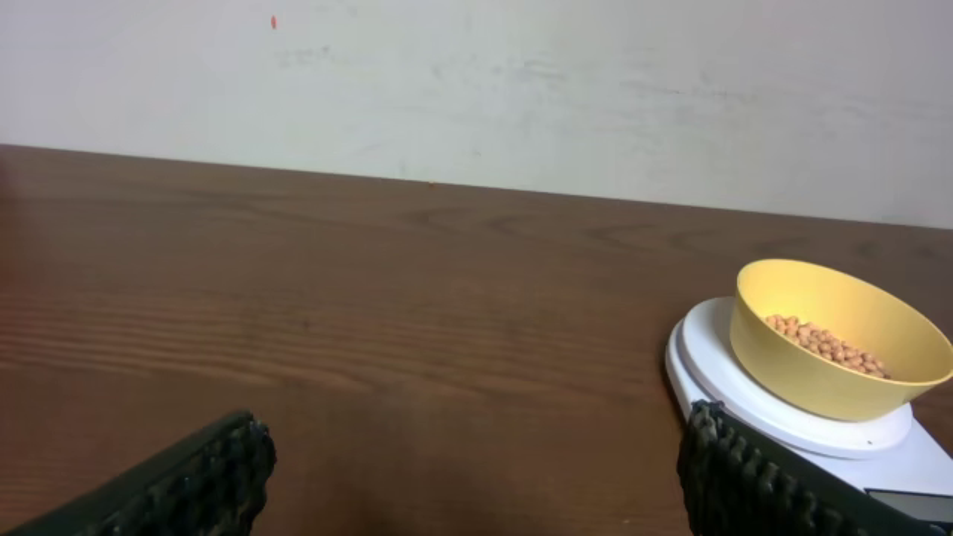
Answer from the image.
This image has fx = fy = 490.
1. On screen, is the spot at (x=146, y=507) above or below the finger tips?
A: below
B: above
A
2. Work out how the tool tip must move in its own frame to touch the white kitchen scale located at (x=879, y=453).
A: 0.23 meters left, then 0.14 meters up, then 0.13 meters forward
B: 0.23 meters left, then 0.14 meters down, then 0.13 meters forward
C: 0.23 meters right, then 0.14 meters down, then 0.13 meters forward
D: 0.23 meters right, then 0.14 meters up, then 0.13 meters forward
C
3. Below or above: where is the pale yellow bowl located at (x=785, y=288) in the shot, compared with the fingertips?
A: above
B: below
A
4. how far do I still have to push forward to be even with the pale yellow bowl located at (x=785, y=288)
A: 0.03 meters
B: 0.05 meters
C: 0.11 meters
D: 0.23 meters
D
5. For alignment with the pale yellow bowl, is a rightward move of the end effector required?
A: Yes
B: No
A
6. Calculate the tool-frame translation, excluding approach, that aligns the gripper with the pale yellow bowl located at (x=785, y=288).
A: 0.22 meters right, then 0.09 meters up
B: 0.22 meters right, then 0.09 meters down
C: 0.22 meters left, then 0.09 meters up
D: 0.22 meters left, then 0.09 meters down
B
